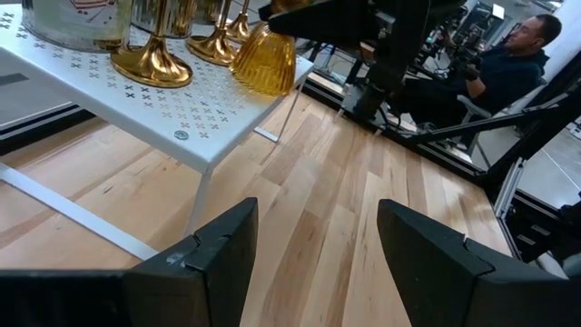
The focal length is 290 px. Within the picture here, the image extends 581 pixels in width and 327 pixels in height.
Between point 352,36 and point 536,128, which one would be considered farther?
point 536,128

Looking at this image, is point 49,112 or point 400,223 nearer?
point 400,223

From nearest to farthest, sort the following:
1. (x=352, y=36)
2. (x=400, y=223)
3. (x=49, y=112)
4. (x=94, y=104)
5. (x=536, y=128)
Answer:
(x=400, y=223), (x=94, y=104), (x=352, y=36), (x=49, y=112), (x=536, y=128)

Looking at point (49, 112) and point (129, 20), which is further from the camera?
point (49, 112)

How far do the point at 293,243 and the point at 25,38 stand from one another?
32.9cm

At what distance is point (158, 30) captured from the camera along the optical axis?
0.25 metres

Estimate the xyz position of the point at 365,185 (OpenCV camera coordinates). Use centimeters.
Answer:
(13.7, 3.7, 55.5)

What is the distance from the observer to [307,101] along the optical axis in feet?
2.45

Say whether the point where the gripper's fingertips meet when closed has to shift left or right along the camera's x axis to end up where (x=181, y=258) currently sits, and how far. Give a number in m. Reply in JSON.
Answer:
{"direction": "left", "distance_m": 0.034}

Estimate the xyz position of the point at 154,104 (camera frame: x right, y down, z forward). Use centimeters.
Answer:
(-10.7, -4.8, 22.6)

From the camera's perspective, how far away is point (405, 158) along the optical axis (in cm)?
71.9

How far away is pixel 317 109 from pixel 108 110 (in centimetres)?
57.0

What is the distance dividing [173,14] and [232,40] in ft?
0.23

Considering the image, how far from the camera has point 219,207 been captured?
0.38 m

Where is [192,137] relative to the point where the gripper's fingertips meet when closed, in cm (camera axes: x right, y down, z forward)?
(-8.3, -4.0, 10.4)

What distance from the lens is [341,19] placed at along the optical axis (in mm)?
248

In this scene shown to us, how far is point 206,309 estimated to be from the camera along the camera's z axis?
60mm

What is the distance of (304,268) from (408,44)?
0.884 feet

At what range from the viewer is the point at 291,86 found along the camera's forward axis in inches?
11.96

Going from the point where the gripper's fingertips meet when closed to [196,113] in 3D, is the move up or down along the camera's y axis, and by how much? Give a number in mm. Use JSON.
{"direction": "up", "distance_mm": 61}

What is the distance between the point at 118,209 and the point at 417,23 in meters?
0.34

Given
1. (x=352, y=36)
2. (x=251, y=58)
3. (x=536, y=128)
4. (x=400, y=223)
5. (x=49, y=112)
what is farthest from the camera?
(x=536, y=128)

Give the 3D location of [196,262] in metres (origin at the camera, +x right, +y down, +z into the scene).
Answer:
(-0.020, 0.020, 0.062)

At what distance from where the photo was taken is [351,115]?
767 millimetres

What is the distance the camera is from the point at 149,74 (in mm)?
245

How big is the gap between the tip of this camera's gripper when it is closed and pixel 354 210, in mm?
392

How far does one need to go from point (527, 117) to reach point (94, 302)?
84.5 centimetres
